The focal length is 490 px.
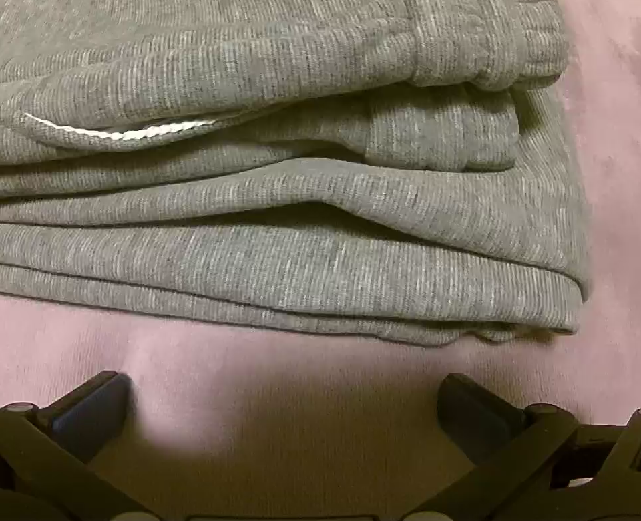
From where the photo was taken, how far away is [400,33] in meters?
0.12

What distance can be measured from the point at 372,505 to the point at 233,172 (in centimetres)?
10.5

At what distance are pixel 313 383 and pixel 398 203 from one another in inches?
2.40

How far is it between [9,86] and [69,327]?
0.266 ft

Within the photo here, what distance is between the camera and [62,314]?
0.15m

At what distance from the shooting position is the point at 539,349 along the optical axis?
15.9cm

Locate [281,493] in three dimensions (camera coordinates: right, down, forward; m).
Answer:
(-0.011, 0.068, 0.133)

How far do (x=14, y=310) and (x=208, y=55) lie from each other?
112mm

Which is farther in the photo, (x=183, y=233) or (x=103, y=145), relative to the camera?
(x=183, y=233)

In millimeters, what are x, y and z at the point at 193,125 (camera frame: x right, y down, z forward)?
(-32, -34, 120)

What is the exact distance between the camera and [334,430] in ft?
0.47

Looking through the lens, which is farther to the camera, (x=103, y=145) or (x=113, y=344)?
(x=113, y=344)

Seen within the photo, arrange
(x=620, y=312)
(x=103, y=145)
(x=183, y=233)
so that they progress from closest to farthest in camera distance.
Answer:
1. (x=103, y=145)
2. (x=183, y=233)
3. (x=620, y=312)

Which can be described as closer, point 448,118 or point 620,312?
point 448,118

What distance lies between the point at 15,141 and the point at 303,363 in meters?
0.11

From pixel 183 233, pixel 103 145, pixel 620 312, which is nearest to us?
pixel 103 145

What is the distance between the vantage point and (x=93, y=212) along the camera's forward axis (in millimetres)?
133

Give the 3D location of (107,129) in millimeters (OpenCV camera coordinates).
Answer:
(-54, -34, 116)

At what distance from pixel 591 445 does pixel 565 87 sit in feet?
0.65

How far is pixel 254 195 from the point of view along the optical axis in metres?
0.13

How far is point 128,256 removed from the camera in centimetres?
13.5

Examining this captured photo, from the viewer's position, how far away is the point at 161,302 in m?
0.14

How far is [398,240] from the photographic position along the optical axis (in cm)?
13.9
